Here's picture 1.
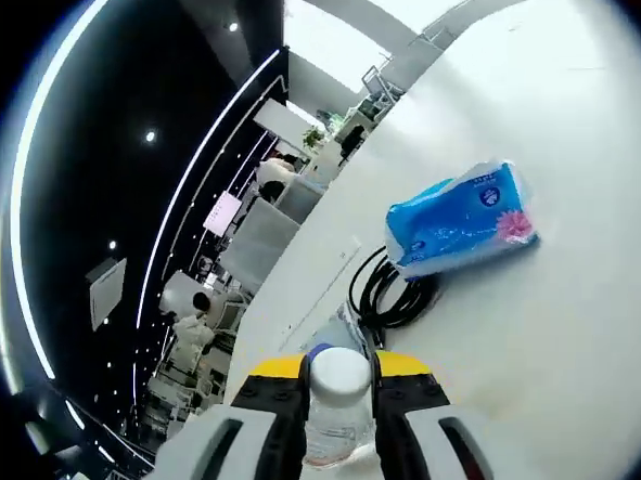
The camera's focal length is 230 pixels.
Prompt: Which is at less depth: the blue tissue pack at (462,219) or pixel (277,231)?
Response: The blue tissue pack at (462,219)

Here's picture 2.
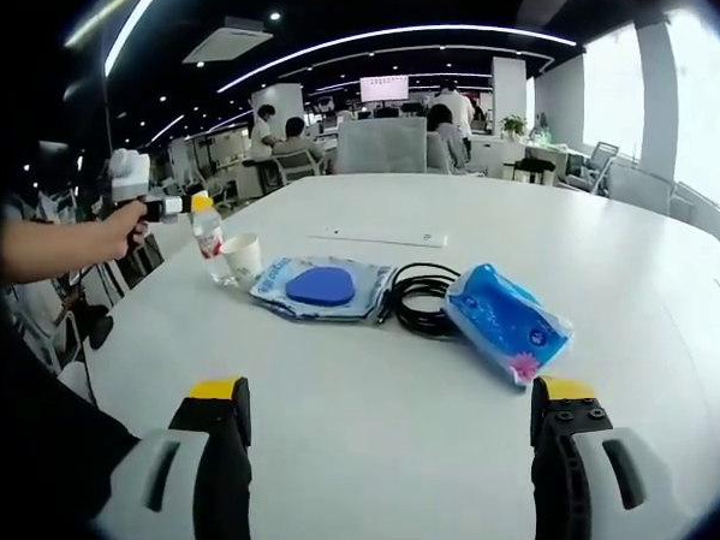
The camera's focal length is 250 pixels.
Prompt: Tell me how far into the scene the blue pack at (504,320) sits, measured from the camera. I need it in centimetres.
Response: 23.6 cm

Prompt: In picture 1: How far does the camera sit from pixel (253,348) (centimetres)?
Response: 68.2 cm

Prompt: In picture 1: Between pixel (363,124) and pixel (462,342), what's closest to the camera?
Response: Pixel (462,342)

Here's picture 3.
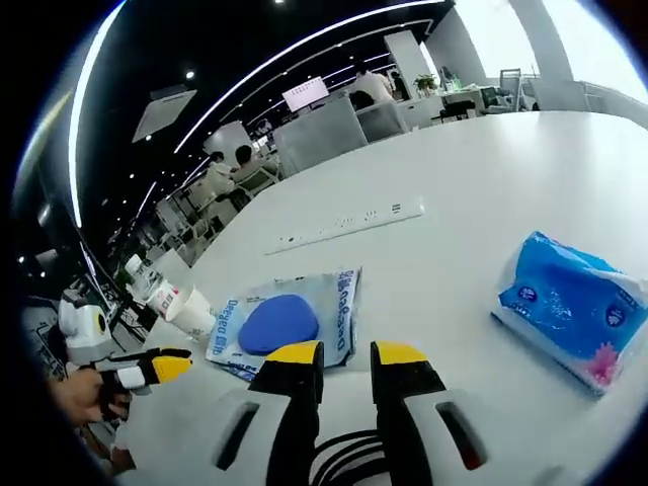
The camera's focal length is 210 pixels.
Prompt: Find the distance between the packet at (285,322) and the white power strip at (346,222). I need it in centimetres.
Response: 21.1 cm

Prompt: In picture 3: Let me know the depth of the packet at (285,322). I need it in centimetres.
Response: 22.5 cm

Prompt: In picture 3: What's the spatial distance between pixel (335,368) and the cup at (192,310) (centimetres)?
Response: 20.0 cm

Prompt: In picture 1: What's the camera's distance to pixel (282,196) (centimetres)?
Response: 179.4 cm

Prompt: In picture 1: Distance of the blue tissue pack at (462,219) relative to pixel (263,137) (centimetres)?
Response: 581.5 cm

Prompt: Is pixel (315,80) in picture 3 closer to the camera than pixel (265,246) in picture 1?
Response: No

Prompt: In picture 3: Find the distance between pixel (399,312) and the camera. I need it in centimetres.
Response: 19.3 cm

